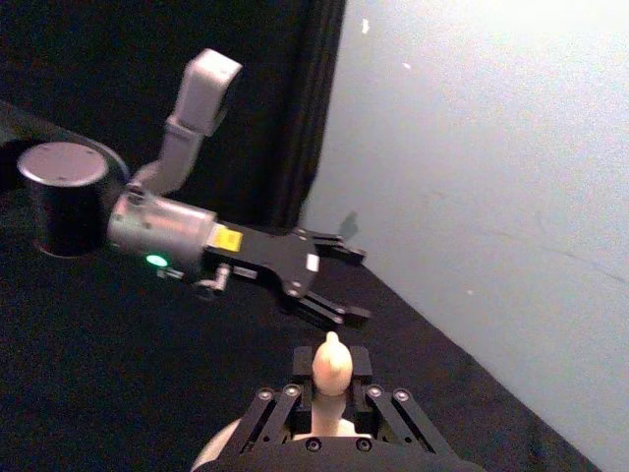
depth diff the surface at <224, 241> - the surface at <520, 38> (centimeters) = -15
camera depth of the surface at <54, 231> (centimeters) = 30
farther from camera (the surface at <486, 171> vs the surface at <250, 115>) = surface at <250, 115>
